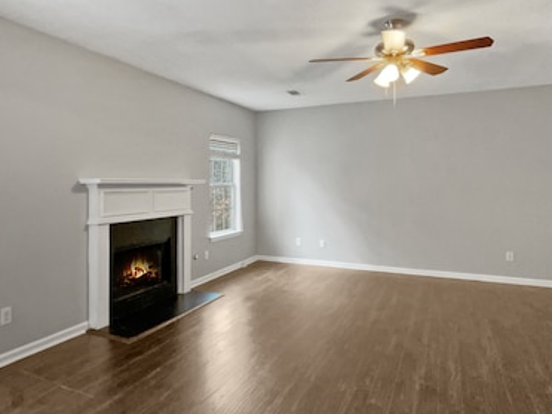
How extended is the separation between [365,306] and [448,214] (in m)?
2.31

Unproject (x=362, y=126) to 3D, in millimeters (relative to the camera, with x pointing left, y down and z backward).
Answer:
(-1372, -1343, -6747)

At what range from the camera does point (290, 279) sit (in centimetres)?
617

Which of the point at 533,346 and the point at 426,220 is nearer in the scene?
the point at 533,346

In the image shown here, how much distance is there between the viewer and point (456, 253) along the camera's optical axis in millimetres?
6477

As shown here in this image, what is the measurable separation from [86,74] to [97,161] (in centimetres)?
85

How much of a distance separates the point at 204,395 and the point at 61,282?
1698mm

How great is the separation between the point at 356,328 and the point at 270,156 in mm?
3783

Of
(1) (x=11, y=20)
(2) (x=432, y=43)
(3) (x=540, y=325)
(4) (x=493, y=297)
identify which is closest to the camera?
(1) (x=11, y=20)

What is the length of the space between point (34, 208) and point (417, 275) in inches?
213

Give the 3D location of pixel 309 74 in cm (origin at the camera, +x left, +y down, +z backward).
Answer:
(-38, -161, -482)

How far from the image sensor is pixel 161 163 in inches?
191

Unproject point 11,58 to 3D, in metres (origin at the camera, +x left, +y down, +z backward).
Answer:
(2.14, -1.19, -2.92)

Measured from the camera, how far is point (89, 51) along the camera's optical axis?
365 cm

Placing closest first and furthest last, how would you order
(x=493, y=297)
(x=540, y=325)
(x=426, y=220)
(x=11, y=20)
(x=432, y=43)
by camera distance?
(x=11, y=20)
(x=432, y=43)
(x=540, y=325)
(x=493, y=297)
(x=426, y=220)

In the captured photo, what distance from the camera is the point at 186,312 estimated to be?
454cm

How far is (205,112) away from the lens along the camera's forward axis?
5.78 metres

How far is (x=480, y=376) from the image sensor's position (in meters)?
3.44

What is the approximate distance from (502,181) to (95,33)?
222 inches

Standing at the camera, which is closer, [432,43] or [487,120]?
[432,43]

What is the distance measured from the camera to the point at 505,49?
4.14m

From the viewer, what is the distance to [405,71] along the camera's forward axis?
350 cm

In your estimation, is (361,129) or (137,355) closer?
(137,355)
